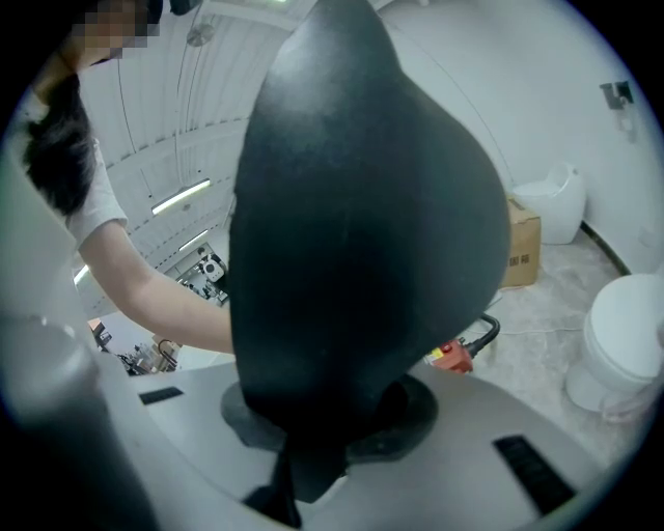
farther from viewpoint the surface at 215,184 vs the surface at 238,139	The surface at 215,184.
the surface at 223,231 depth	5.2 m.
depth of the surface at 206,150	1.8 m.
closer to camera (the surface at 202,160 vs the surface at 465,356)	The surface at 465,356.
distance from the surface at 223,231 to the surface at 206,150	4.0 m.
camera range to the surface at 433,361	0.4 m.
